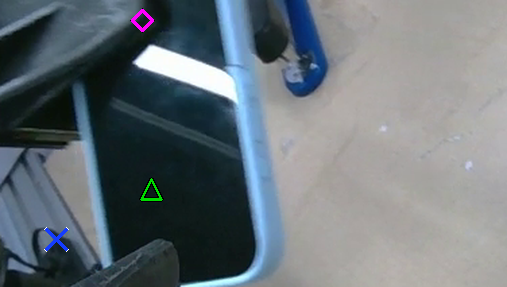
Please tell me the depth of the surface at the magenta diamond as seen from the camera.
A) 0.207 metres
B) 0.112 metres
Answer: A) 0.207 metres
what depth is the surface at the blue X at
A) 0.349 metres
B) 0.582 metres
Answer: B) 0.582 metres
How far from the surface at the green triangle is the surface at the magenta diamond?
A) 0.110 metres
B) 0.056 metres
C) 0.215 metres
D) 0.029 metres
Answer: B) 0.056 metres
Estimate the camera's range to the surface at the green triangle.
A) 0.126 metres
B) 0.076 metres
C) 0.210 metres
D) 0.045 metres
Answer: C) 0.210 metres
